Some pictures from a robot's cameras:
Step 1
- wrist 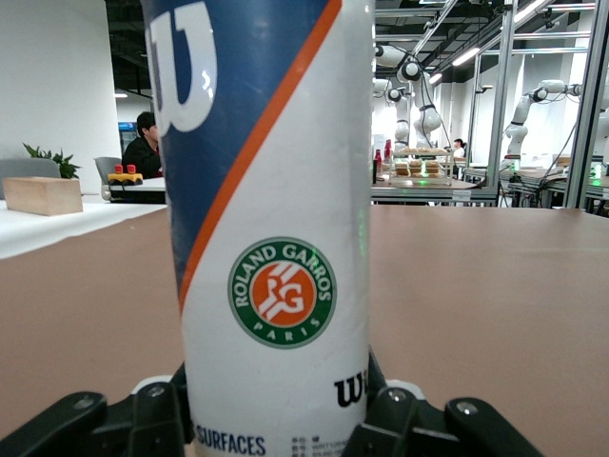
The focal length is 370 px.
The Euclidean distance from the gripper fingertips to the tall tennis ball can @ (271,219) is 3.6 inches.
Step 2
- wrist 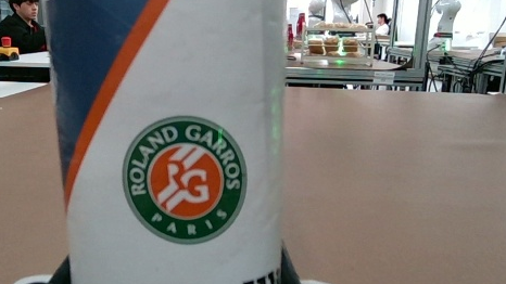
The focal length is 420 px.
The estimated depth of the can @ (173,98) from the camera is 3.8 inches.
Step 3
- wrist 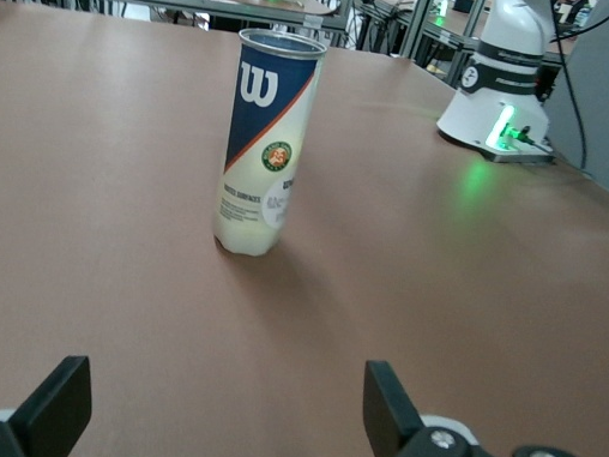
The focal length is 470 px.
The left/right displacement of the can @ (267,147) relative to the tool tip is 0.7 inches right.
